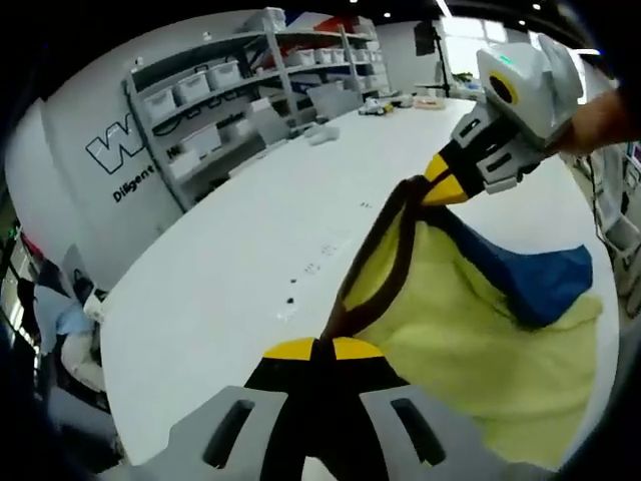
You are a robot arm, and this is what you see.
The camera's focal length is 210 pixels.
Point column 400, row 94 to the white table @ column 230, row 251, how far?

I get 127.4 cm.

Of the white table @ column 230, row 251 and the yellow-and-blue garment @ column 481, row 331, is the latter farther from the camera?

No

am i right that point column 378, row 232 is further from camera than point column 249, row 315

No

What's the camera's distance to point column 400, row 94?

About 101.9 cm from the camera.

